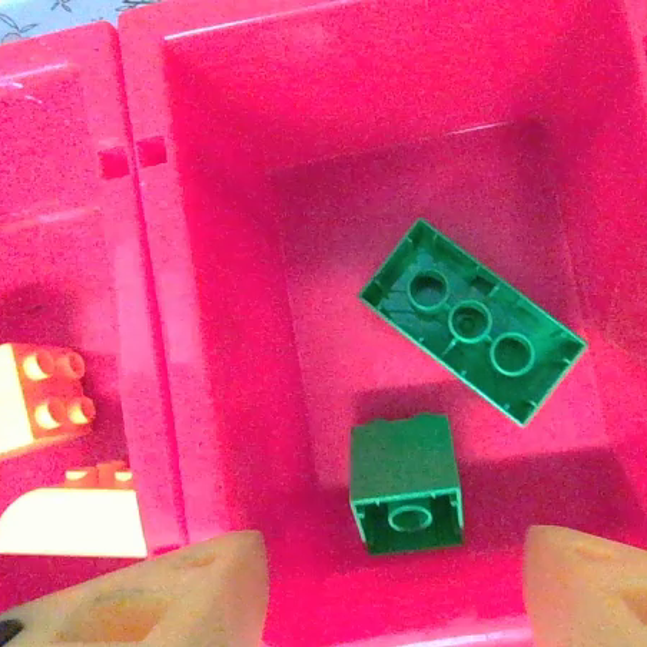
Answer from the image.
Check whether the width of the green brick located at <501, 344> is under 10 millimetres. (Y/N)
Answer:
N
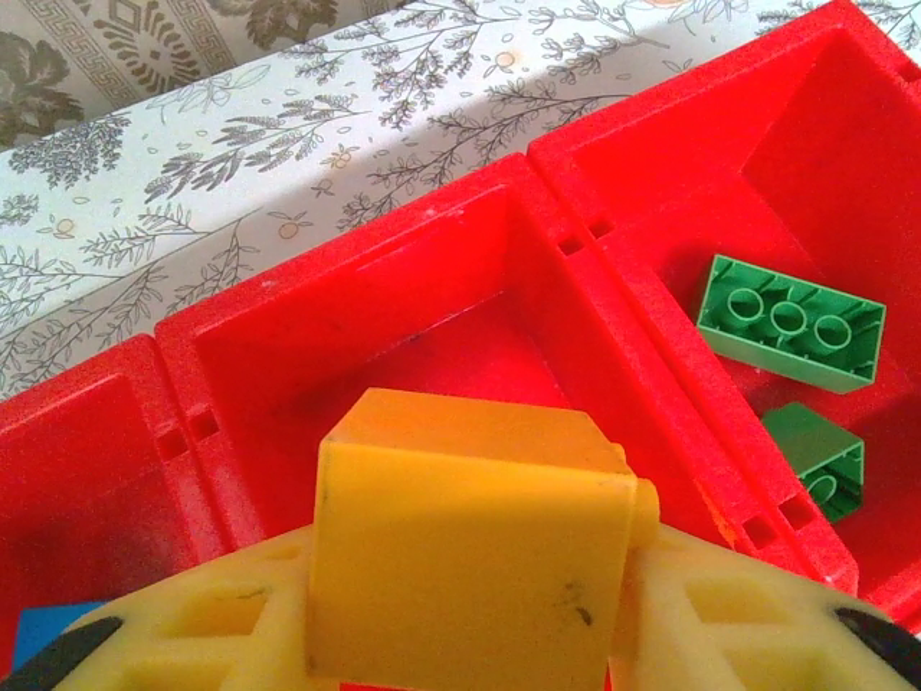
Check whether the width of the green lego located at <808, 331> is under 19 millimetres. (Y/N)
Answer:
N
